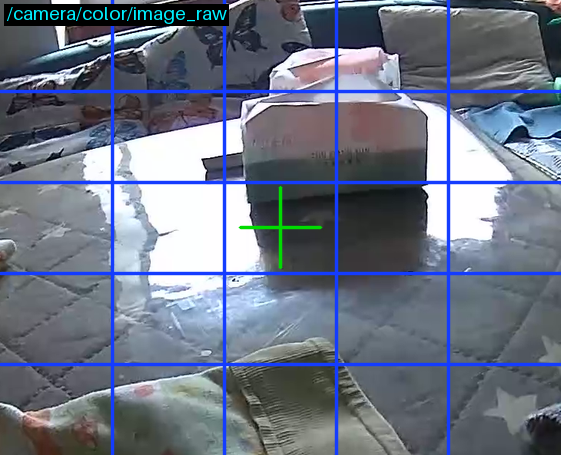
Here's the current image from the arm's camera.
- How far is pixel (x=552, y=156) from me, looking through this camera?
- 127.9 centimeters
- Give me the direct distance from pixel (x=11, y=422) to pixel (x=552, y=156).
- 134.9 centimeters
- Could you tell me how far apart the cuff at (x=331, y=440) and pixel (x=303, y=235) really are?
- 16.6 centimeters
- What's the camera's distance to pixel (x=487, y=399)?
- 19.1 centimeters
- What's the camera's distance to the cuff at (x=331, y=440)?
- 17.6 centimeters
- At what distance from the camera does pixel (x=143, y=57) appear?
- 184.0 centimeters
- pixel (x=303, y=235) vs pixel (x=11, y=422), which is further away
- Pixel (x=303, y=235)
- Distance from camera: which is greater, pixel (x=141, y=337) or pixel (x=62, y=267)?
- Pixel (x=62, y=267)
